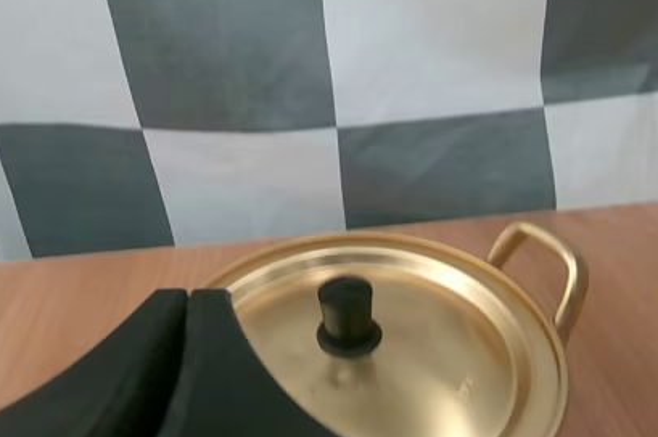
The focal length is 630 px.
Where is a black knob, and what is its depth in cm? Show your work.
Pixel: (349, 334)
Endpoints: (349, 275), (349, 355)
Size in the image = 355 - 275 = 80 px
Physical size ~ 3.2 cm
Depth = focal length * physical size / size in the image = 630 * 3.2 / 80 = 25.2 cm
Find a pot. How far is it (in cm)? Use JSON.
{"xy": [403, 339], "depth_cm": 26.0}
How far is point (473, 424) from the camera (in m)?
0.224
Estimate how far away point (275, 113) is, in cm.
46.4
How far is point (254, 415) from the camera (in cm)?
7.0
